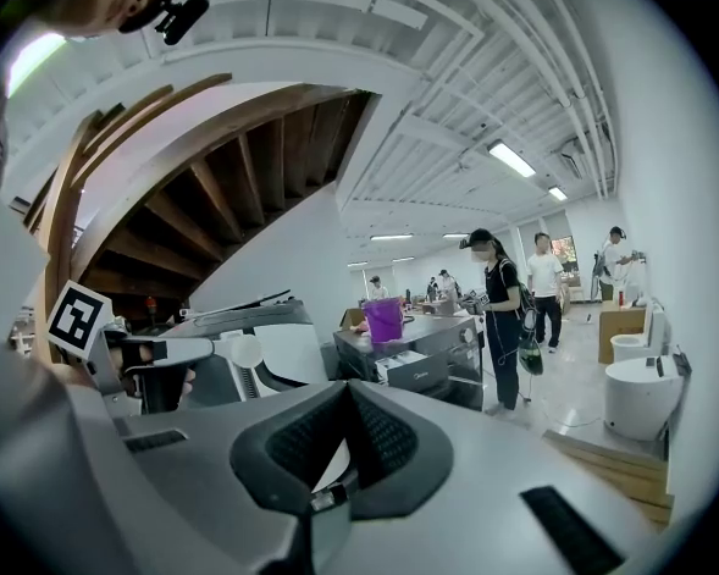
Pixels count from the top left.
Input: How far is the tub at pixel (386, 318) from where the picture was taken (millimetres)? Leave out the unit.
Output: 712
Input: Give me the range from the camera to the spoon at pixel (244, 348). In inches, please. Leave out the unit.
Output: 8.8
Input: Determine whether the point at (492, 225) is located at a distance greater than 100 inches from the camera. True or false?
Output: True
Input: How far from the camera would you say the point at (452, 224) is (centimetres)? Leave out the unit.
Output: 465.2
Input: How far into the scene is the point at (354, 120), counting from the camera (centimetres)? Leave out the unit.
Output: 132.1
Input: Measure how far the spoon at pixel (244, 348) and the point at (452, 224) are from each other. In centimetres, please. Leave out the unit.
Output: 551.2
